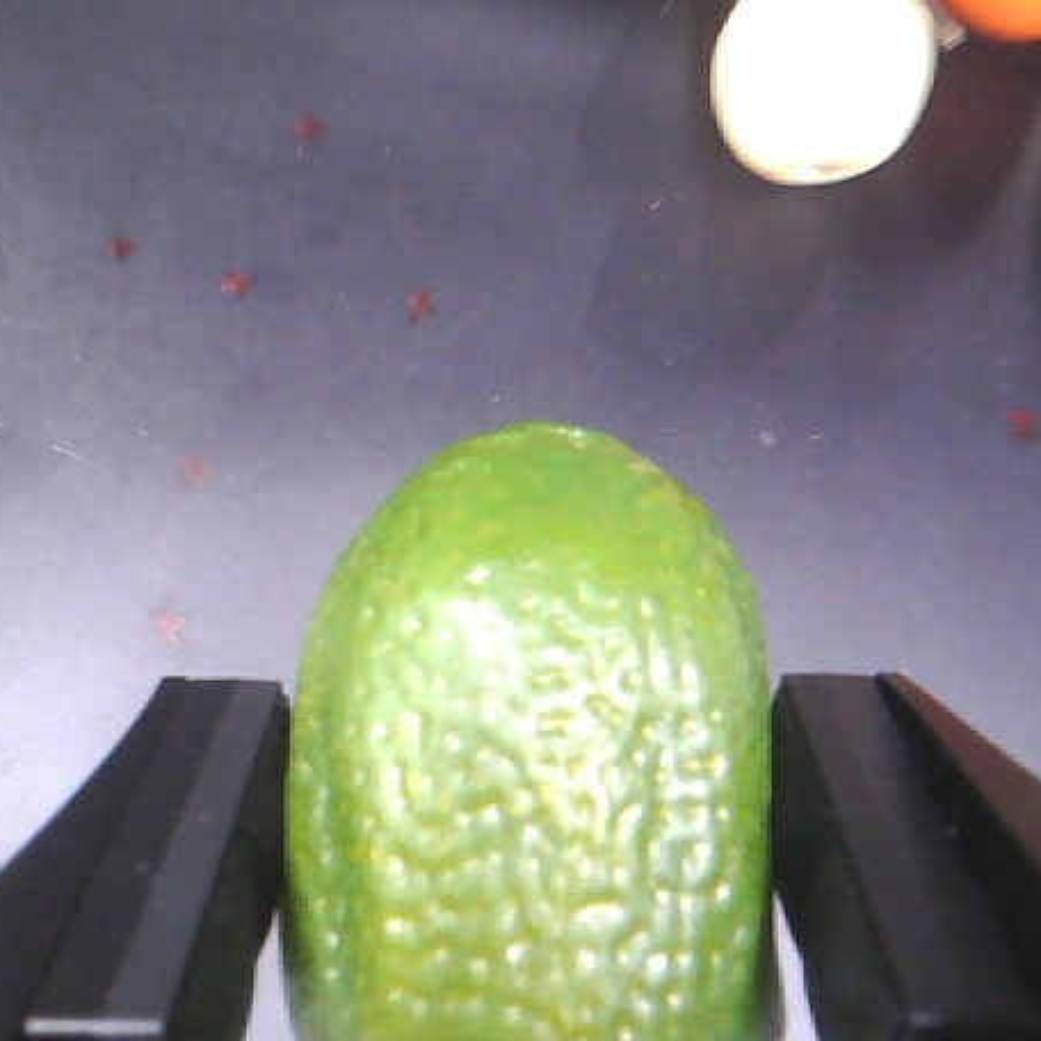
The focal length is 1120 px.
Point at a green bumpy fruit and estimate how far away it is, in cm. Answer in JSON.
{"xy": [528, 749], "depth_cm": 9.5}
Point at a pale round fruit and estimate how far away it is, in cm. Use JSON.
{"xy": [822, 65], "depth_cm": 41.8}
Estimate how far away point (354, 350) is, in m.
0.436
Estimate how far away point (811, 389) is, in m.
0.445
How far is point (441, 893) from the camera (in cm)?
9.2
